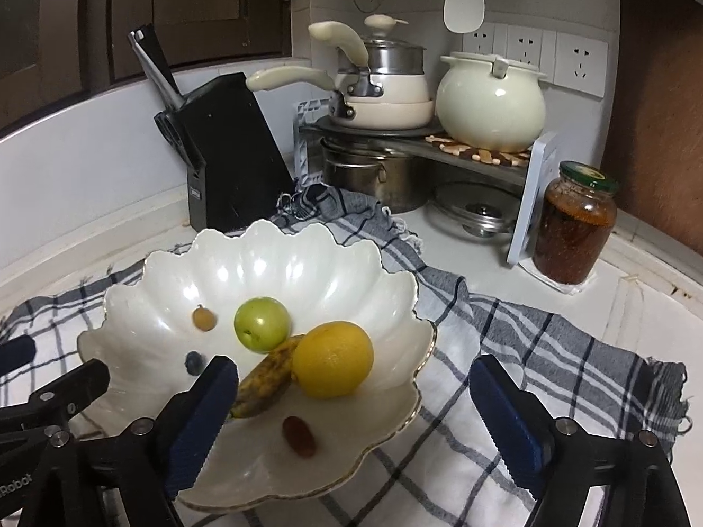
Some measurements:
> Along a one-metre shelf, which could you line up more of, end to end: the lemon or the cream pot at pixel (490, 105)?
the lemon
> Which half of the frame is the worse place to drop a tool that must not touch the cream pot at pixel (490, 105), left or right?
right
